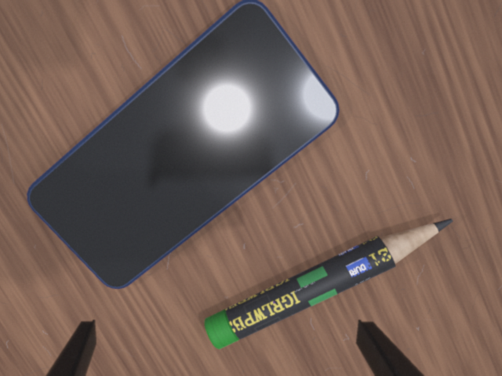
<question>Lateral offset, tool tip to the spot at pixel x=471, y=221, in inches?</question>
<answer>Roughly 4.9 inches right for the spot at pixel x=471, y=221.</answer>
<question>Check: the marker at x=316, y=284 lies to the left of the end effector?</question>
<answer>nope</answer>
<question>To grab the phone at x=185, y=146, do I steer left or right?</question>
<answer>Left, no doubt.</answer>
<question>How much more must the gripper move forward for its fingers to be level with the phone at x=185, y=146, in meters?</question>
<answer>Roughly 0.090 meters.</answer>
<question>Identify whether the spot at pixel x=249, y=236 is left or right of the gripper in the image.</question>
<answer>Pretty sure it's right.</answer>
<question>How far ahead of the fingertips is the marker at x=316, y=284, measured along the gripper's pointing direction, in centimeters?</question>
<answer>Roughly 8.1 centimeters ahead of the tips.</answer>
